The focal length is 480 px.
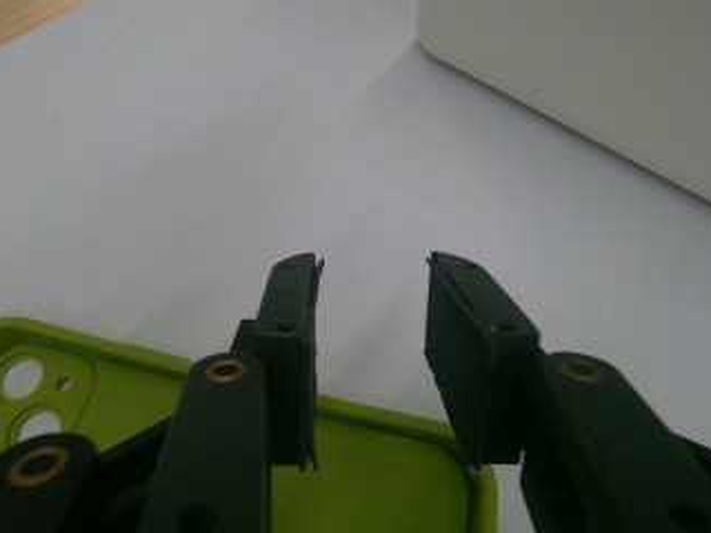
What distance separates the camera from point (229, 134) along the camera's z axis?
7.49 inches

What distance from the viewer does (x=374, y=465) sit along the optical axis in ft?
0.431

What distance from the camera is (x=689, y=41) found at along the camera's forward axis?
147mm

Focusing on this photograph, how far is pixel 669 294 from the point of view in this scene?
0.545ft

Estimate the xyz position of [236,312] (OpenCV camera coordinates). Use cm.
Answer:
(-3.8, 1.5, 15.3)

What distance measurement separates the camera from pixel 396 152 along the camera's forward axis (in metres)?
0.190

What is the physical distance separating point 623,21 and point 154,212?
166 mm

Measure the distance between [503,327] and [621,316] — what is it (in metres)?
0.104

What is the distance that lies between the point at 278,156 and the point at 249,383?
0.133 m

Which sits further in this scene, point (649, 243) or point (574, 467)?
point (649, 243)

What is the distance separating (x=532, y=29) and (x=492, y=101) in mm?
36

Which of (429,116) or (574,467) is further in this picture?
(429,116)

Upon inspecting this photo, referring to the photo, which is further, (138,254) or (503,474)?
(138,254)

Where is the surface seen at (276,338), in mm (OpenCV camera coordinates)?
(-12, 11, 74)

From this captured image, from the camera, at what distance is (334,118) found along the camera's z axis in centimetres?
19.7

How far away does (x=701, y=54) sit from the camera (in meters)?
0.148

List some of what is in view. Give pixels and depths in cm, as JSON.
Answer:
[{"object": "case", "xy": [107, 389], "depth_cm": 13.5}]

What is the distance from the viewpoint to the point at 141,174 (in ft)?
0.583
